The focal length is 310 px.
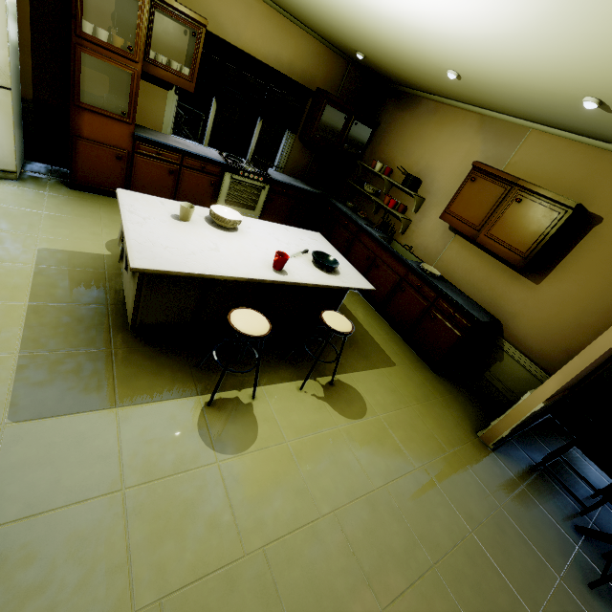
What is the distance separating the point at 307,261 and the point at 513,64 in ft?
7.36

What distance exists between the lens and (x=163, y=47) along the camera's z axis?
12.1 ft

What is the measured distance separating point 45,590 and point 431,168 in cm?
538

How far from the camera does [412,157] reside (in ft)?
15.6

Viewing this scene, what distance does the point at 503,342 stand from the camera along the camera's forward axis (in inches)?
144

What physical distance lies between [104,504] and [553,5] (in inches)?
134

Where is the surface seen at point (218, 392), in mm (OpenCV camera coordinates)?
(-648, 641, 2268)

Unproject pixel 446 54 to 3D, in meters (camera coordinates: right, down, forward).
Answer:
(1.31, -2.35, 2.86)

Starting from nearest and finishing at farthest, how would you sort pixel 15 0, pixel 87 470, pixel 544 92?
pixel 87 470 → pixel 544 92 → pixel 15 0

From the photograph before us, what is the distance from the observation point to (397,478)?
2309 mm

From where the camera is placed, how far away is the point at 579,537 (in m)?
2.59

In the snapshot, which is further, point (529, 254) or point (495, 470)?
point (529, 254)

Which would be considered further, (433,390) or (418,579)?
(433,390)

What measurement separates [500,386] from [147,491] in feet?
12.4

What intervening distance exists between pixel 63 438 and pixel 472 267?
437cm

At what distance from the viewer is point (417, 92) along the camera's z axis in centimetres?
468

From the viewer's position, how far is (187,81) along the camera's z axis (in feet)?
12.3

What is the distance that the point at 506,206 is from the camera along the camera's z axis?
11.0 feet

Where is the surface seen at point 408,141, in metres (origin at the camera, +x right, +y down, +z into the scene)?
(1.62, -2.60, 4.82)

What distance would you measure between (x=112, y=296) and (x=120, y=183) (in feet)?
6.96

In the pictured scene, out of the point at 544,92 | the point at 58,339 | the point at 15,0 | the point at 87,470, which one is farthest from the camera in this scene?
the point at 15,0

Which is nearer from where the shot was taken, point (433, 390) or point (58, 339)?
point (58, 339)

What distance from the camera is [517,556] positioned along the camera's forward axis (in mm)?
2201
